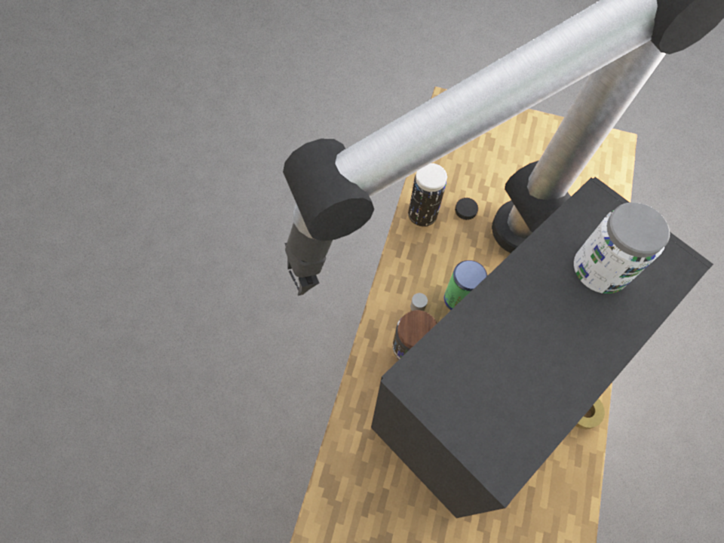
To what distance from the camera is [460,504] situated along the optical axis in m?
0.88

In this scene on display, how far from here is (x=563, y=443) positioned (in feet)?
3.44

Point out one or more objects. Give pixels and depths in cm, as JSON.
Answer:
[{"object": "cylinder", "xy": [418, 302], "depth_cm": 112.9}, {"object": "cap", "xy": [466, 208], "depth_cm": 125.1}]

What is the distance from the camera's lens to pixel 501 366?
29.83 inches

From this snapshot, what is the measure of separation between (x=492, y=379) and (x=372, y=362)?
39.1cm

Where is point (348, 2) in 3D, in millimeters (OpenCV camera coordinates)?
(-63, -1214, 2522)

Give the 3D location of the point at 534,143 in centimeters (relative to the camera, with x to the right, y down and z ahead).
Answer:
(41.8, -31.0, 135.4)

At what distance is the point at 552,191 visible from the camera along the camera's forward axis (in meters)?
1.04

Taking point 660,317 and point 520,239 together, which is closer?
point 660,317

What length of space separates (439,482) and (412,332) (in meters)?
0.26

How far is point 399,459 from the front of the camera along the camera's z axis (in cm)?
102.8

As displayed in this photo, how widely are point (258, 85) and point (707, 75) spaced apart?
1.90 m

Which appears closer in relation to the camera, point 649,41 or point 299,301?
point 649,41

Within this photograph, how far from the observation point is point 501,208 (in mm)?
1230

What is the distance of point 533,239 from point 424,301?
332mm

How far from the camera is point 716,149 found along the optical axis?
7.242ft

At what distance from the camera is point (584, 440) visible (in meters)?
1.05

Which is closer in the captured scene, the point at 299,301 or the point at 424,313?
the point at 424,313
